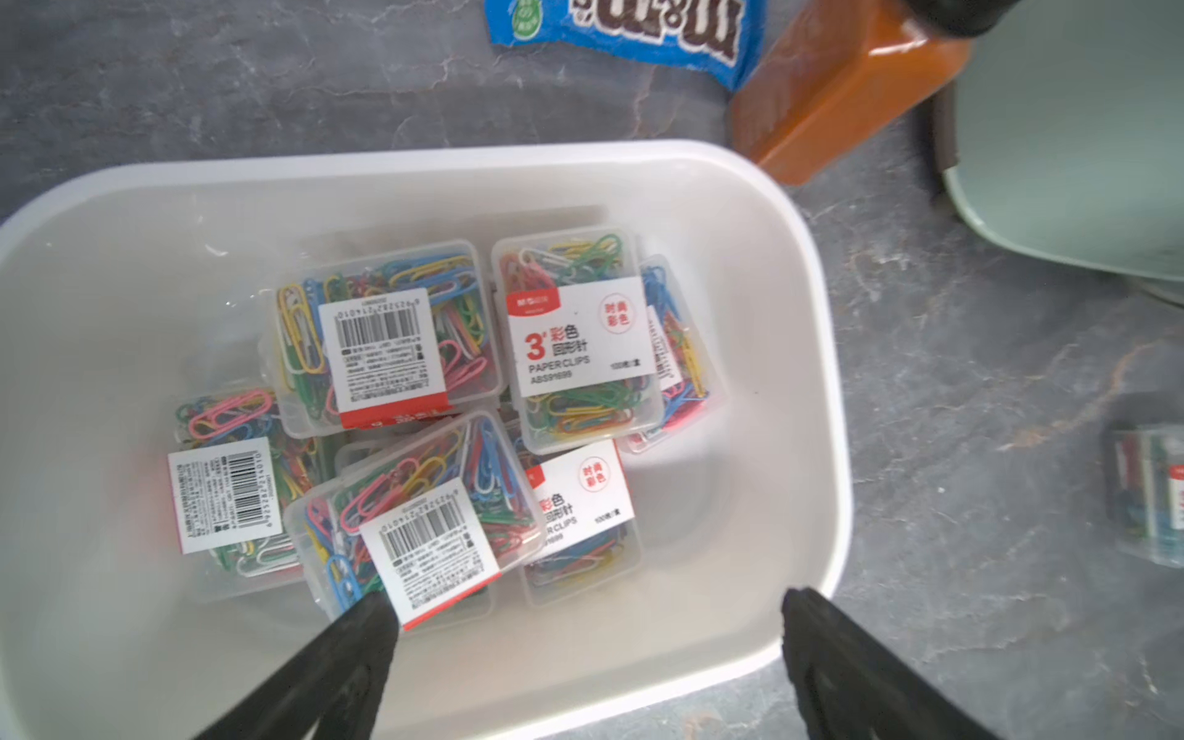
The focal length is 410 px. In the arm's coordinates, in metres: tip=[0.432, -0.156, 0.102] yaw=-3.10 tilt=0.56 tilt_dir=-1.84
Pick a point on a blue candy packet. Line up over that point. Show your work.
Blue candy packet: pixel (697, 34)
Going straight down, the gripper lands at: (555, 524)
Offset right in the picture ≈ 0.066 m
Offset up in the picture ≈ 0.202 m
Picture right, in the arm's axes = (cos(yaw), sin(yaw)) = (cos(-3.10), sin(-3.10)) = (-0.999, -0.042)
Picture up, in the arm's axes = (-sin(yaw), cos(yaw)) = (0.042, -0.999)
Move = offset right × picture right + offset up × picture up = 0.066 × (-0.999, -0.042) + 0.202 × (0.042, -0.999) = (-0.057, -0.205) m
Target = tip + move = (0.432, -0.156) + (-0.057, -0.205) = (0.375, -0.361) m
Distance to move = √((-0.057)² + (-0.205)²) = 0.213 m
Lined up to begin with (within 0.02 m)? 0.213 ≥ 0.02, so no
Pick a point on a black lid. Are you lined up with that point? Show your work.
Black lid: pixel (972, 24)
Going straight down, the gripper lands at: (555, 524)
Offset right in the picture ≈ 0.114 m
Offset up in the picture ≈ 0.147 m
Picture right, in the arm's axes = (cos(yaw), sin(yaw)) = (cos(-3.10), sin(-3.10)) = (-0.999, -0.042)
Picture up, in the arm's axes = (-sin(yaw), cos(yaw)) = (0.042, -0.999)
Move = offset right × picture right + offset up × picture up = 0.114 × (-0.999, -0.042) + 0.147 × (0.042, -0.999) = (-0.108, -0.152) m
Target = tip + move = (0.432, -0.156) + (-0.108, -0.152) = (0.324, -0.308) m
Distance to move = √((-0.108)² + (-0.152)²) = 0.186 m
Lined up (within 0.02 m)? 0.186 ≥ 0.02, so no
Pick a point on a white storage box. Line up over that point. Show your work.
White storage box: pixel (142, 255)
Going straight down, the gripper lands at: (555, 524)
Offset right in the picture ≈ -0.125 m
Offset up in the picture ≈ 0.086 m
Picture right, in the arm's axes = (cos(yaw), sin(yaw)) = (cos(-3.10), sin(-3.10)) = (-0.999, -0.042)
Picture up, in the arm's axes = (-sin(yaw), cos(yaw)) = (0.042, -0.999)
Move = offset right × picture right + offset up × picture up = -0.125 × (-0.999, -0.042) + 0.086 × (0.042, -0.999) = (0.128, -0.081) m
Target = tip + move = (0.432, -0.156) + (0.128, -0.081) = (0.560, -0.237) m
Distance to move = √(0.128² + (-0.081)²) = 0.151 m
Lined up to begin with (within 0.02 m)? 0.151 ≥ 0.02, so no
